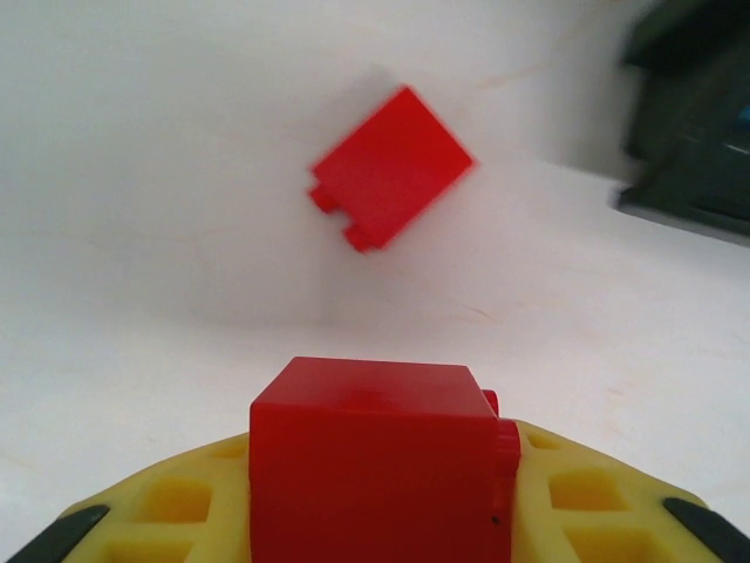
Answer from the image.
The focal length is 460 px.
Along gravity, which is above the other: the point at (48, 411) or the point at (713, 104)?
the point at (713, 104)

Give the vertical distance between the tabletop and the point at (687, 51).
26 mm

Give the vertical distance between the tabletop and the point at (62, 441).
0 mm

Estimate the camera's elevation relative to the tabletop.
147 mm

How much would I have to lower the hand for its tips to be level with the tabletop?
54 mm

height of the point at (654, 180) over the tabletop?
36 mm

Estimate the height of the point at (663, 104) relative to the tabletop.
16 mm

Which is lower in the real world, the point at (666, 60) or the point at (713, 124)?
the point at (666, 60)

